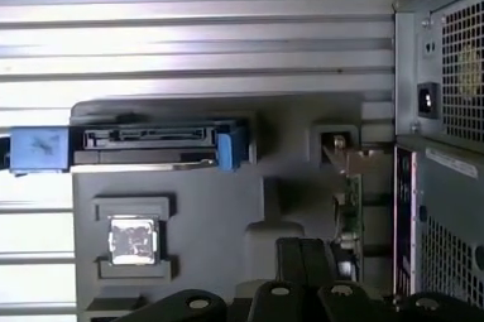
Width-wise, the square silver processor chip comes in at 36 mm.
